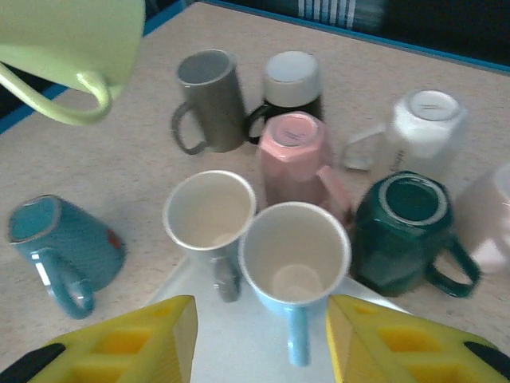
In standard pixel coordinates, does the black mug at pixel (292, 87) have a larger x-coordinate than the white mug at pixel (422, 139)? -> no
If you scatter-plot the objects' pixel coordinates on matplotlib's default y-up axes without inverting them, which of the black mug at pixel (292, 87) or the green mug at pixel (404, 215) is plotted higher? -> the green mug
To bring the camera into contact with one of the green mug at pixel (404, 215) or the grey-white mug at pixel (208, 79), which needs more travel? -> the grey-white mug
Would the black mug at pixel (292, 87) lead if the black mug at pixel (292, 87) and the green mug at pixel (404, 215) got reeled in toward the camera together? -> no
If your eyes travel down the frame, which of the grey-white mug at pixel (208, 79) or the green mug at pixel (404, 215) is the final one they meet? -> the green mug
In an unaltered print of this photo, which half, right or left, should you tell a friend to check for the green mug at pixel (404, 215)? -> right
